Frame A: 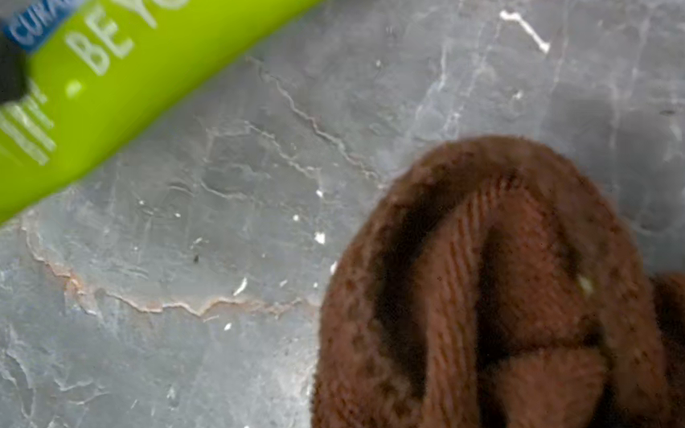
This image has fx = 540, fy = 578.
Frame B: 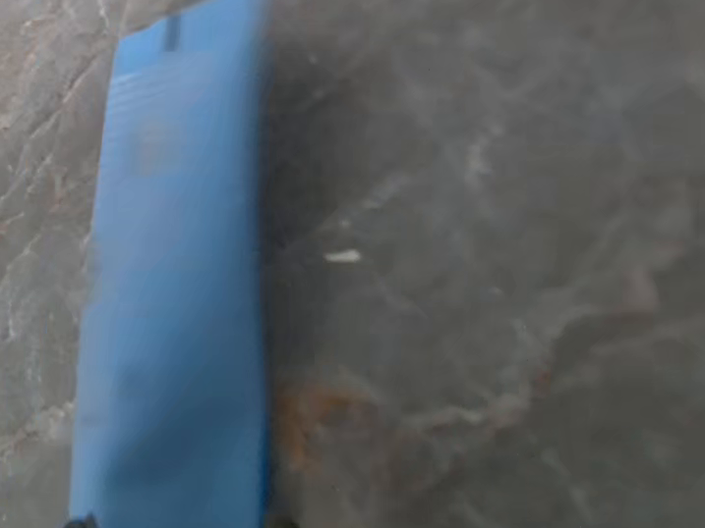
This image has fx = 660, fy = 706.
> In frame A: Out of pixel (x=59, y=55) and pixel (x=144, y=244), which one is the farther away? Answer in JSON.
{"answer": "pixel (x=144, y=244)"}
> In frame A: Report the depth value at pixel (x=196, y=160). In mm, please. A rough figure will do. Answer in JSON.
{"answer_mm": 170}
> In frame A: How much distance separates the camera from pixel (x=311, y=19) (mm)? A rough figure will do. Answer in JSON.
{"answer_mm": 155}
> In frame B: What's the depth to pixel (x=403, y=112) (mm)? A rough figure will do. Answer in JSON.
{"answer_mm": 105}
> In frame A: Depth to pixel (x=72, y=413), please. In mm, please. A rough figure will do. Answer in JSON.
{"answer_mm": 181}
